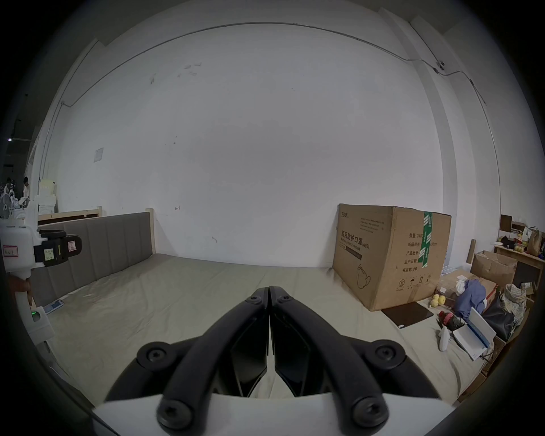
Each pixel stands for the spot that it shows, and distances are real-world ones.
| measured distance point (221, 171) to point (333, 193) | 835mm. |
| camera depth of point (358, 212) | 846mm. |
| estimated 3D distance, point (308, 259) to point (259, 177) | 698mm. |
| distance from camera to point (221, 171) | 1101mm. |
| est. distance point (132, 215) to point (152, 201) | 259mm. |
